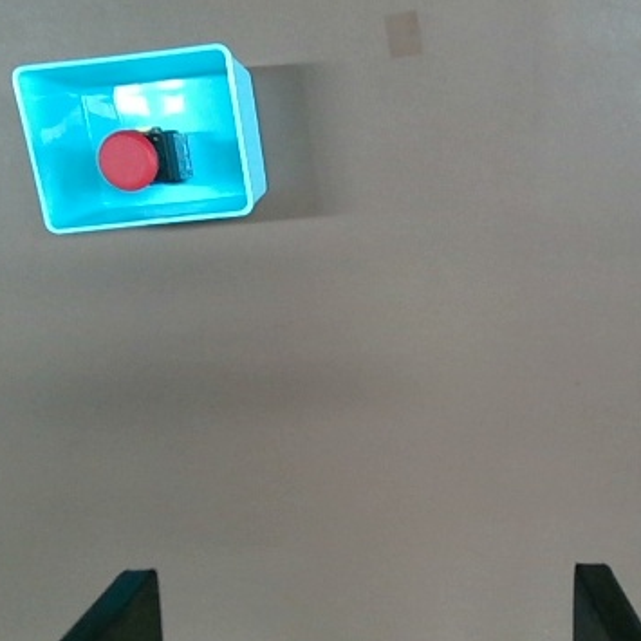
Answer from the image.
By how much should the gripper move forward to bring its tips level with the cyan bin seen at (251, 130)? 0.338 m or so.
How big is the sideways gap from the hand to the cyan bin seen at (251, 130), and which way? 0.104 m to the left, approximately.
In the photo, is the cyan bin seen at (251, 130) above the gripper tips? Yes.
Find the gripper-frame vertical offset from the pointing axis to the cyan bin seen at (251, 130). 0.164 m up in the wrist view.
